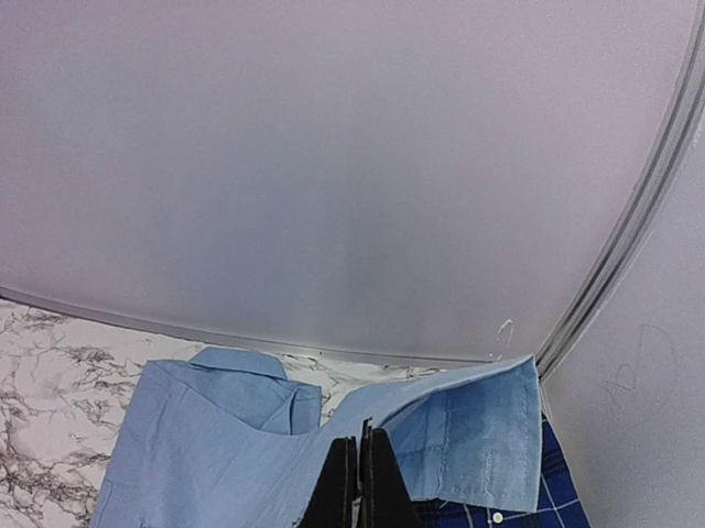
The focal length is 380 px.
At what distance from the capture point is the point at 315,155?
400 millimetres

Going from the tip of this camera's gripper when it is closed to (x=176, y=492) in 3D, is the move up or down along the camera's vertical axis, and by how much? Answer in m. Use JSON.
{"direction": "down", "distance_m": 0.238}

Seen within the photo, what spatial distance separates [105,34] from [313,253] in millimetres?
374

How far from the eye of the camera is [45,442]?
384mm

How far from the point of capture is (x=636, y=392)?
1.196 ft

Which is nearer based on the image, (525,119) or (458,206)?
(525,119)

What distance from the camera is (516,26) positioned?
29.4 cm

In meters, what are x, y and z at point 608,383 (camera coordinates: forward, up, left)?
(0.426, -0.173, -0.374)

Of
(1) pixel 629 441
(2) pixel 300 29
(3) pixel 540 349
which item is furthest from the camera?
(3) pixel 540 349

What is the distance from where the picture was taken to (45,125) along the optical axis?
14.91 inches

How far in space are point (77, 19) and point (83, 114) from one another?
0.12 metres

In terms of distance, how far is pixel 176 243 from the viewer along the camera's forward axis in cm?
48.8

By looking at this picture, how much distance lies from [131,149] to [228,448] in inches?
15.75

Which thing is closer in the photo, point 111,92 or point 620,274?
point 111,92

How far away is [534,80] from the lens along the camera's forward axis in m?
0.33

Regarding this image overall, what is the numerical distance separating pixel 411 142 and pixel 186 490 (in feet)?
1.61

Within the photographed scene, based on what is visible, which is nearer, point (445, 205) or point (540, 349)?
point (445, 205)

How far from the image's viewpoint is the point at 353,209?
1.442ft

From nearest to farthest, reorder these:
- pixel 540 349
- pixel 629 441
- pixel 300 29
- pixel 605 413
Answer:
pixel 300 29 < pixel 629 441 < pixel 605 413 < pixel 540 349

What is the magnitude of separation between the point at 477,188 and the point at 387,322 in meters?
0.24

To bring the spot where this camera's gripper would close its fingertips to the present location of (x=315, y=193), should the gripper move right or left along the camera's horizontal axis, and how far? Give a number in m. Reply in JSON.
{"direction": "left", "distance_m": 0.033}

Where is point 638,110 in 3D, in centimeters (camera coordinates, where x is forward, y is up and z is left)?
(32.3, 17.4, -34.1)

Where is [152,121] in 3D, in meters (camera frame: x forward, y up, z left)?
(0.380, 0.161, 0.220)

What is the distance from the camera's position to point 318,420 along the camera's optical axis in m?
0.48

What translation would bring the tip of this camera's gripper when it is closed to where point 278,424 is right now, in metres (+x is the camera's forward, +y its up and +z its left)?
(0.377, -0.166, 0.088)

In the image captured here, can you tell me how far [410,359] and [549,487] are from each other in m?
0.30

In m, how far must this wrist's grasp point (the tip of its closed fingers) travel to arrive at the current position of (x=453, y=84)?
0.35
